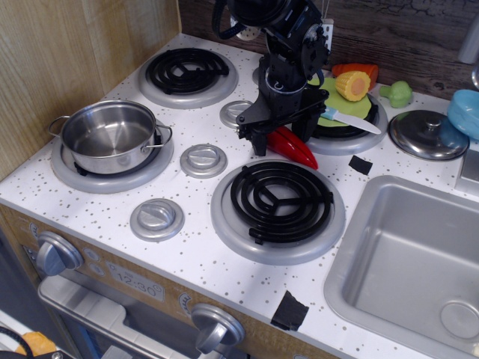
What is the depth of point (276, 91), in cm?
42.5
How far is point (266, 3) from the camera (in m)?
0.288
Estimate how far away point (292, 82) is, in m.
0.415
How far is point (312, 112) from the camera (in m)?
0.484
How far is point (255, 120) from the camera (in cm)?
46.1
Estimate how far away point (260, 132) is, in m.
0.472
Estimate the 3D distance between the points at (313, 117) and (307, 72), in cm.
8.8
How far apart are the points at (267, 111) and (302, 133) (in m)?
0.066
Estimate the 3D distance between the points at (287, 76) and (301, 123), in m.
0.103
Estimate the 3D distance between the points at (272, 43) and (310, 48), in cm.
4.6
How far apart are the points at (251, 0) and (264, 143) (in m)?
0.221
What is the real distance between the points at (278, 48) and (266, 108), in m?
0.079
